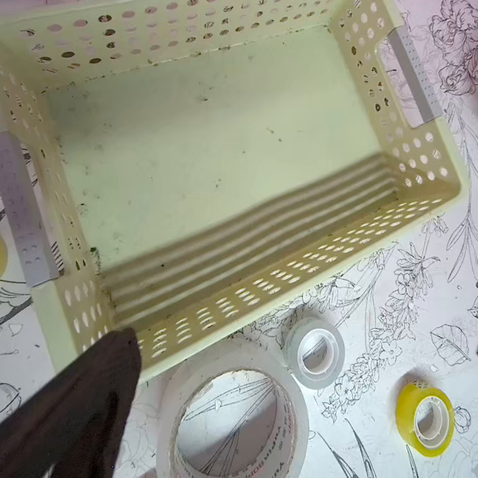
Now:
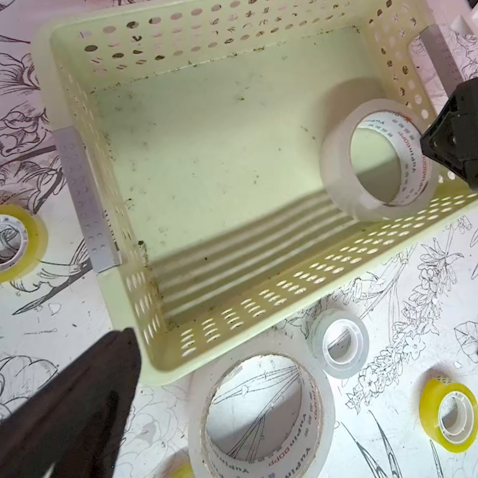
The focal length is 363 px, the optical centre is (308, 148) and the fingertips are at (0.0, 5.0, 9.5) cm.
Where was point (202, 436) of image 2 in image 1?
[170, 457]
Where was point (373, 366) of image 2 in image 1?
[350, 374]
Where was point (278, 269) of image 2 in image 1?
[239, 276]
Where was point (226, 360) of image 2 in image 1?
[196, 377]
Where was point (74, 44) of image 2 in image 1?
[16, 43]
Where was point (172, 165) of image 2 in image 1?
[129, 169]
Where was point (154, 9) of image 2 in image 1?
[105, 6]
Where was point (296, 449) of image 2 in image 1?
[270, 463]
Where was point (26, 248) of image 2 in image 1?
out of view
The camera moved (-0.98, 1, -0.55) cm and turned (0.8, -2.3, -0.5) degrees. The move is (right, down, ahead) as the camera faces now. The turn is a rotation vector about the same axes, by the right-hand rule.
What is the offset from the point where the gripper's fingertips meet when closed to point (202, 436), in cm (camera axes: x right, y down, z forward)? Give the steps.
Same point in image 1: (170, 457)
Lens distortion: small
Corrected for the turn = (170, 457) rotated by (-0.8, 2.3, 0.5) degrees = (182, 460)
Disparity in y = 460 − 436 = 24 px
Pixels from centre = 460 − 148 = 312 px
Depth = (focal length × move down − pixels from centre × move ahead) / disparity = (363 × 1 − 312 × (-0.55)) / 24 = (363 − (-171.6)) / 24 = 534.6 / 24 = 22.3 cm
Right of the camera ≈ -6.5 cm
Down from the camera ≈ 16.6 cm
Offset = (right, down, depth) − fingertips = (-6.5, 16.6, 22.3) − (0.0, 5.0, 9.5) = (-6.5, 11.6, 12.8) cm
Between the fingers? no
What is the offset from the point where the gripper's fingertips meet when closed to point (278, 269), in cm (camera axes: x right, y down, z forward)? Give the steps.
Same point in image 1: (239, 276)
Lens distortion: small, but non-square pixels can throw off triangulation
Estimated depth ≈ 30.2 cm
Right of the camera ≈ -2.5 cm
Down from the camera ≈ 9.4 cm
Offset = (right, down, depth) − fingertips = (-2.5, 9.4, 30.2) − (0.0, 5.0, 9.5) = (-2.5, 4.4, 20.7) cm
Between the fingers? no
